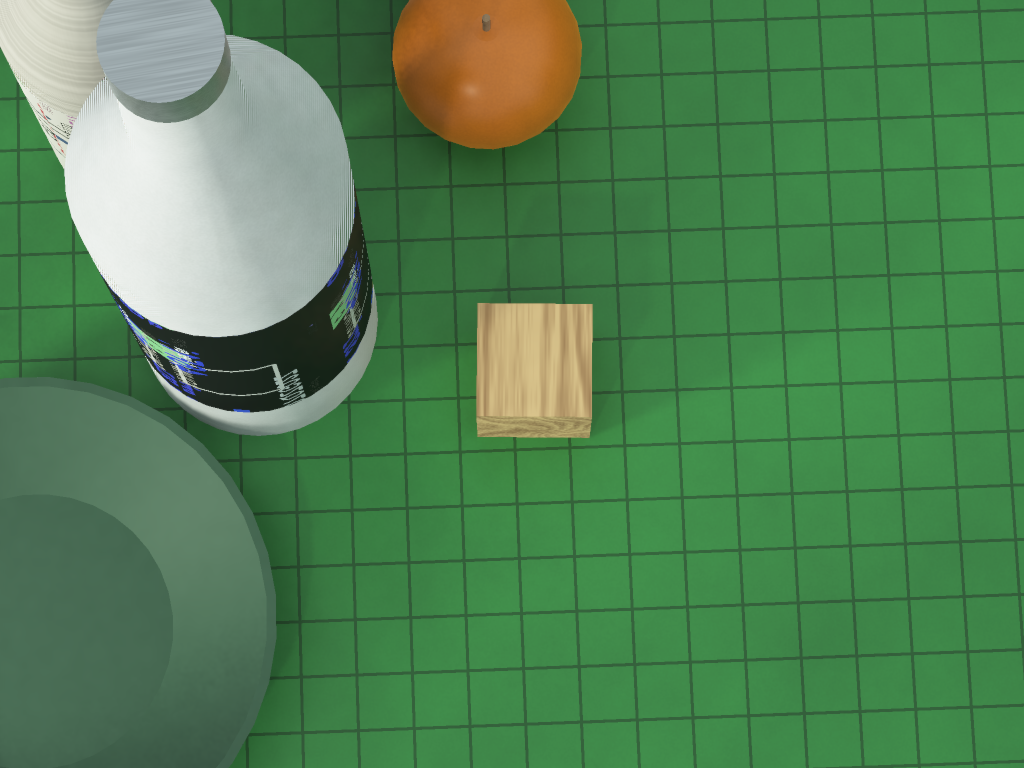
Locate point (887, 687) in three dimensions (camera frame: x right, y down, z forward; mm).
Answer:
(118, 96, 1037)

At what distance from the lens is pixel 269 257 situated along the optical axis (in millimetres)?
860

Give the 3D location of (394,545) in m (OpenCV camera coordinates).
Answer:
(-0.037, 0.051, 1.046)

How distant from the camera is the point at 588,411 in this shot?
40.06 inches

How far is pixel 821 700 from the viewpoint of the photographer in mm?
1036

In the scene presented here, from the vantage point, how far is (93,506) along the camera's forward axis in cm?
104.4

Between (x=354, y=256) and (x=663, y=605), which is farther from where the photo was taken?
(x=663, y=605)

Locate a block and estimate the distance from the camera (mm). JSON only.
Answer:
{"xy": [534, 370], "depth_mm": 1020}

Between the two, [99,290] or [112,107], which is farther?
[99,290]

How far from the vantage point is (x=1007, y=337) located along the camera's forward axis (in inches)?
41.68

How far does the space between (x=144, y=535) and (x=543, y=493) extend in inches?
5.02

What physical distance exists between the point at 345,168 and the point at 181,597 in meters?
0.21

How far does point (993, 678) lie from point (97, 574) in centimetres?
28.5

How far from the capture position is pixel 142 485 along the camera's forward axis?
1039 millimetres

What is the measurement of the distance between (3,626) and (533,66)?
243 mm

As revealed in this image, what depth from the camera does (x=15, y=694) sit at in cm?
103.3

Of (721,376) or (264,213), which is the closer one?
(264,213)

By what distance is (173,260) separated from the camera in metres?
0.85
